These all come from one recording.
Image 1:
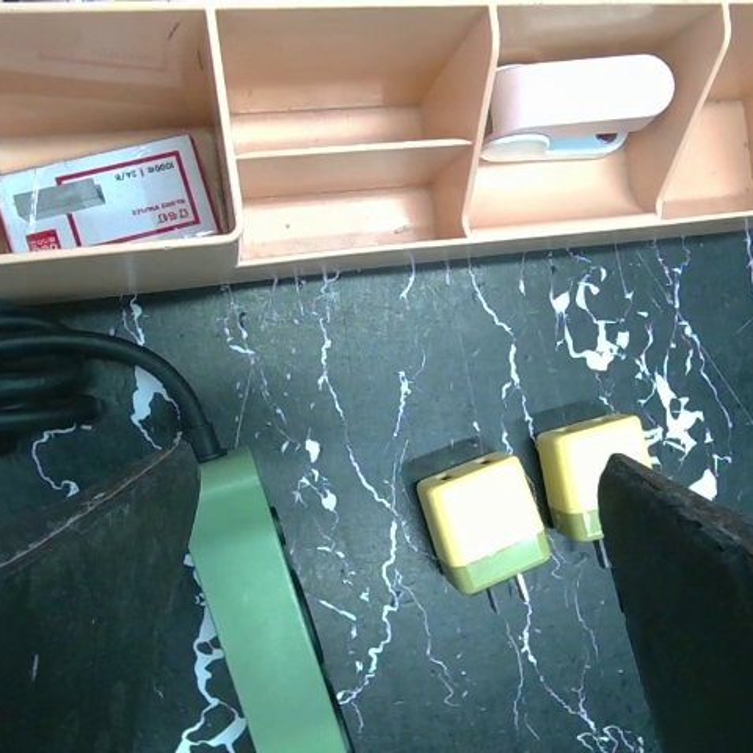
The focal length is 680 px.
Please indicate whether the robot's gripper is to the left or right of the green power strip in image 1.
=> right
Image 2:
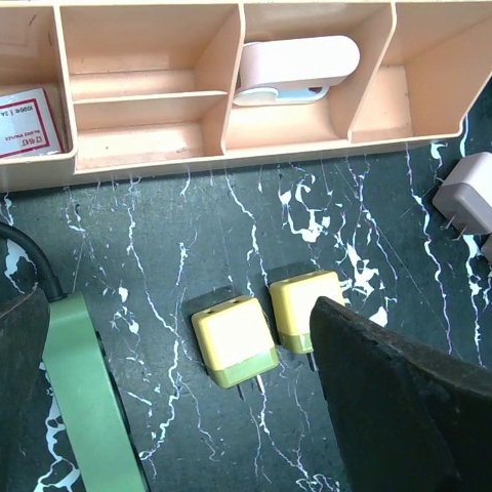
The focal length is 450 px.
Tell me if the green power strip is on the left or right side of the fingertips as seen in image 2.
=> left
